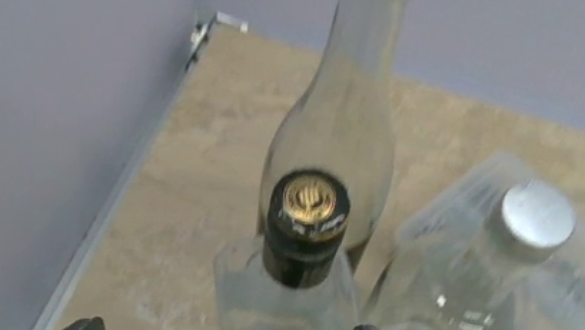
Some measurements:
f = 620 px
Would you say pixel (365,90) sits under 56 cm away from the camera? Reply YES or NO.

YES

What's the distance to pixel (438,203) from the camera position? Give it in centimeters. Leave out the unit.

51.3

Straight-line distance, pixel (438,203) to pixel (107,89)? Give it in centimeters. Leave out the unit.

28.8

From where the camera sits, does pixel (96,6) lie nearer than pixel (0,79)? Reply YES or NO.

NO

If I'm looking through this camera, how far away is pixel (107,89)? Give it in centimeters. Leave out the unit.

51.1

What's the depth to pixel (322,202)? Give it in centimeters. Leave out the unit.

21.6

